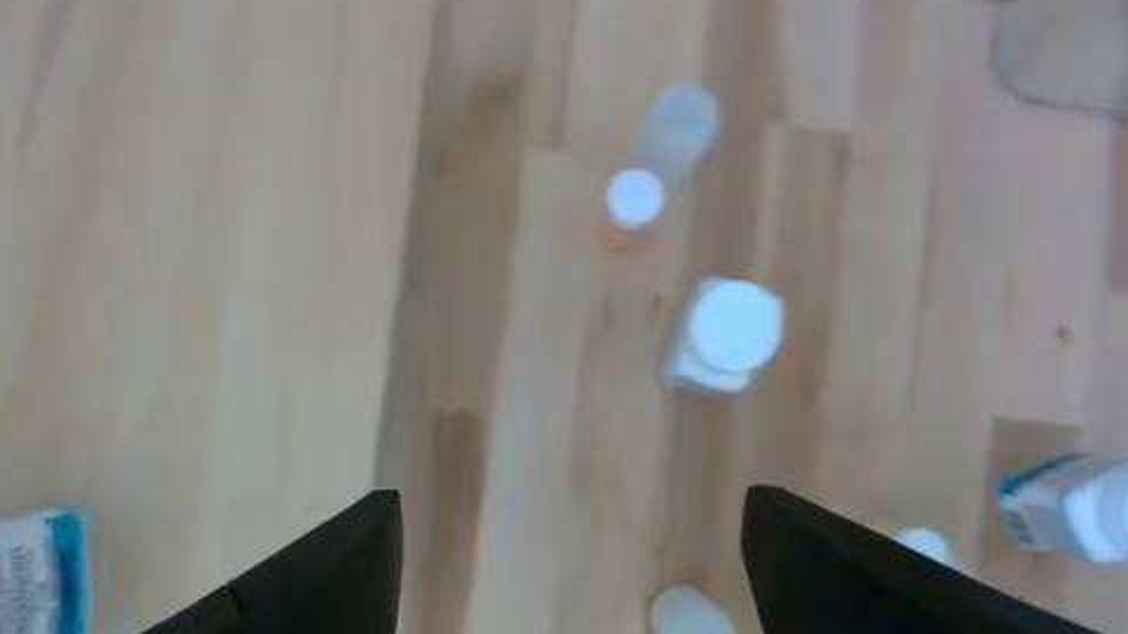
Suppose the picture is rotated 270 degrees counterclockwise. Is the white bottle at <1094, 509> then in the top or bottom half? Bottom.
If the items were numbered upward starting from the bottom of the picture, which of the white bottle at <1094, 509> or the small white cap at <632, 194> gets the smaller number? The white bottle.
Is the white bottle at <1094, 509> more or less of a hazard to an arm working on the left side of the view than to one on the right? Less.
